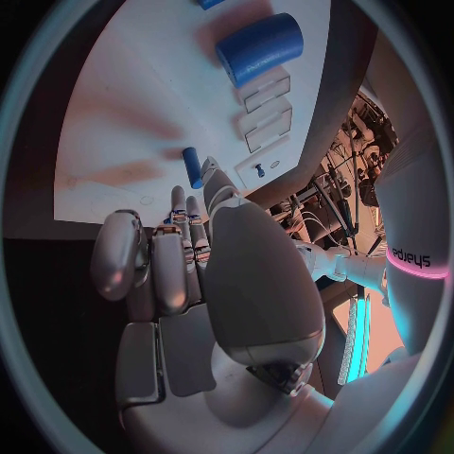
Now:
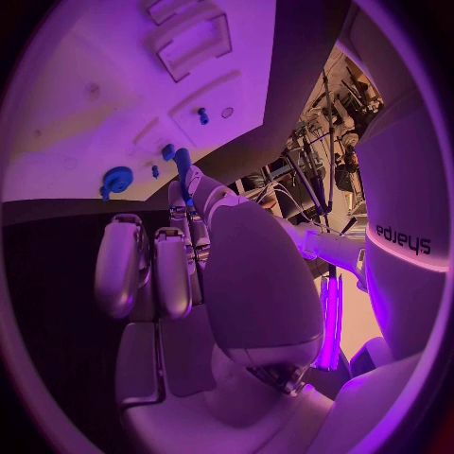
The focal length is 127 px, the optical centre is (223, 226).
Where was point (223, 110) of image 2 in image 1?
[273, 163]
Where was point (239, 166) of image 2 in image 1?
[272, 196]
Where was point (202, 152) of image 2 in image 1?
[249, 191]
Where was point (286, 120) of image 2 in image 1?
[315, 158]
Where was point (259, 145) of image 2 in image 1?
[292, 180]
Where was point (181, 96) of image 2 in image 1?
[246, 157]
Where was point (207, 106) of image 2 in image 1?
[262, 162]
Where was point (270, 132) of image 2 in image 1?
[302, 169]
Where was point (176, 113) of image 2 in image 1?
[240, 168]
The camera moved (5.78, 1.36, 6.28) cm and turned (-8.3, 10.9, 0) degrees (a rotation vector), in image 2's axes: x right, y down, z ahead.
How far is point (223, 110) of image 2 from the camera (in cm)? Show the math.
Same point in image 1: (273, 163)
Lens distortion: too large to triangulate
Estimated depth ≈ 18.1 cm
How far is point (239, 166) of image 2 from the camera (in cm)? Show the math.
Same point in image 1: (272, 196)
Lens distortion: too large to triangulate
Estimated depth ≈ 50.1 cm
